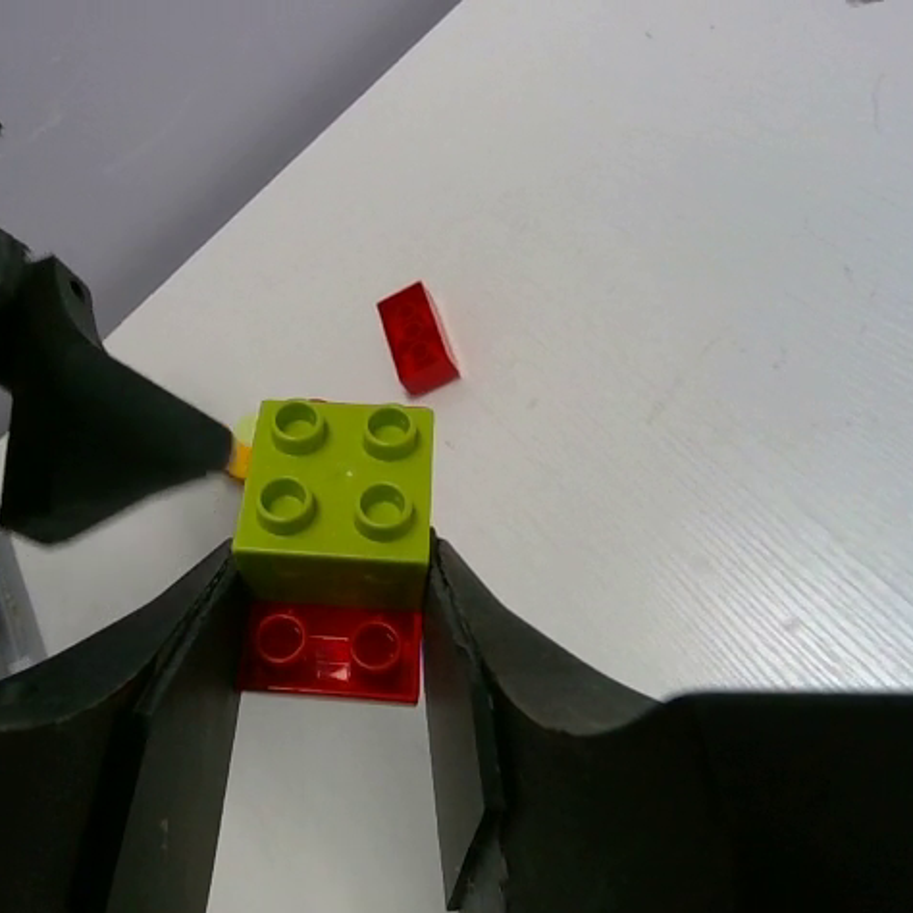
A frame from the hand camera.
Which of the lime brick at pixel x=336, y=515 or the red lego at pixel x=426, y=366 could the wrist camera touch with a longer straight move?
the red lego
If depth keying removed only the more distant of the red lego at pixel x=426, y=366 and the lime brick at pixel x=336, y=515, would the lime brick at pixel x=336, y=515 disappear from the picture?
no
